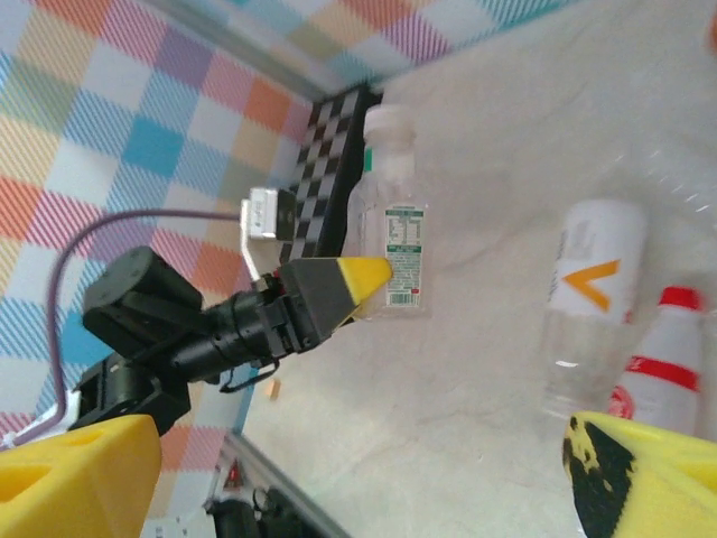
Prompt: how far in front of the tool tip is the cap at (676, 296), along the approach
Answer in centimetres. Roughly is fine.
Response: 23 cm

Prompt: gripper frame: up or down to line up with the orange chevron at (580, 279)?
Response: Down

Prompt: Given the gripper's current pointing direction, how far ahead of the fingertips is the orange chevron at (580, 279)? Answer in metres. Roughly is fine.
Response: 0.25 m

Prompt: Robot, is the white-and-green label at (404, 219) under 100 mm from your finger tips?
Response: No

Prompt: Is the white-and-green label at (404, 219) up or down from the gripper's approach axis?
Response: Down

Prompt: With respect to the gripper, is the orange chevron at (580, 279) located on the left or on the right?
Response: Right

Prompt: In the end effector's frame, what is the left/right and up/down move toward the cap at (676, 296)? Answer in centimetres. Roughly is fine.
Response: 25 cm to the right, then 9 cm down

